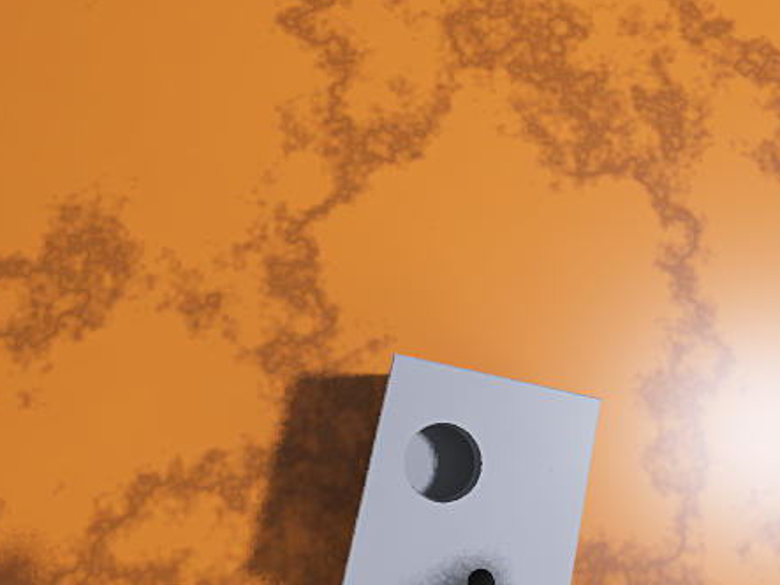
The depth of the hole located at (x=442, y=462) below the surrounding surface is 1.9 centimeters.
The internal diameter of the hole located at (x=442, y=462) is 2.1 centimeters.
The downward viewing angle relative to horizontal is 78°.
